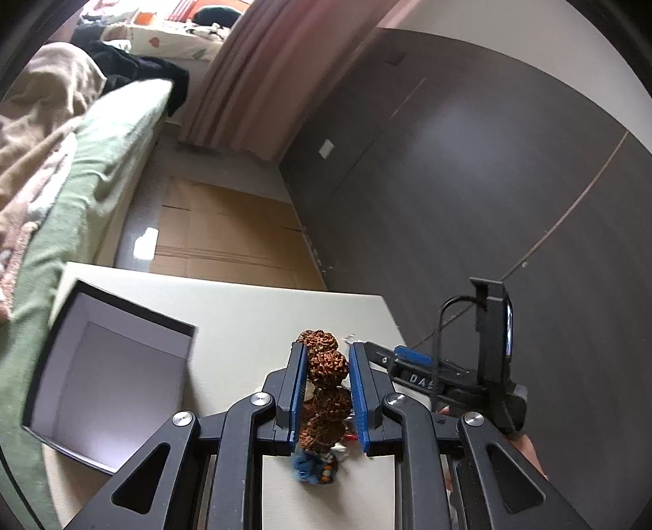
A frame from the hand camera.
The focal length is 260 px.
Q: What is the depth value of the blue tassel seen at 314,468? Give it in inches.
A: The blue tassel seen at 314,468 sits about 6.1 in away.
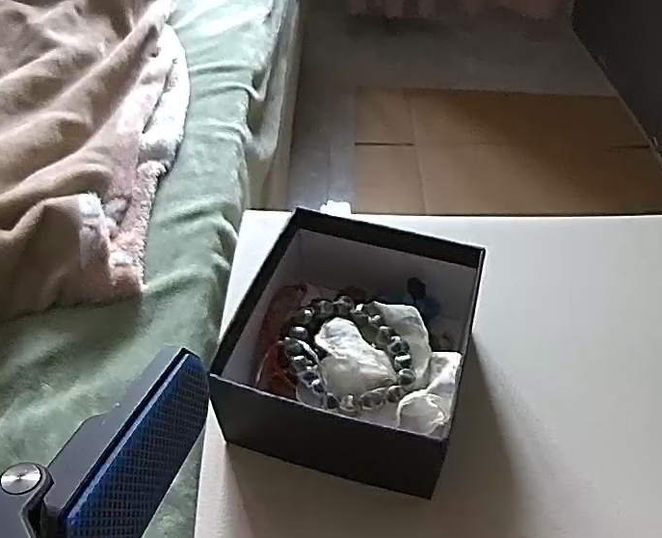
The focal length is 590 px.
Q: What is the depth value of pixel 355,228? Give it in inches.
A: Pixel 355,228 sits about 12.1 in away.
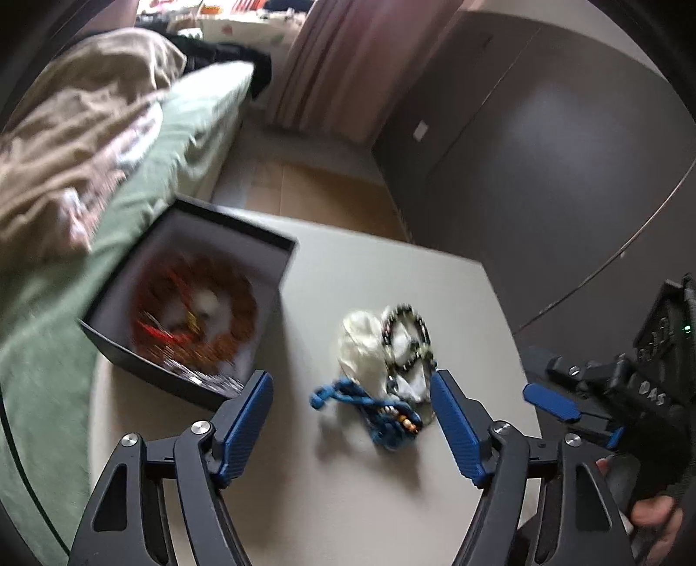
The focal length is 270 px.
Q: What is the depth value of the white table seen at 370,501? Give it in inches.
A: The white table seen at 370,501 sits about 5.9 in away.
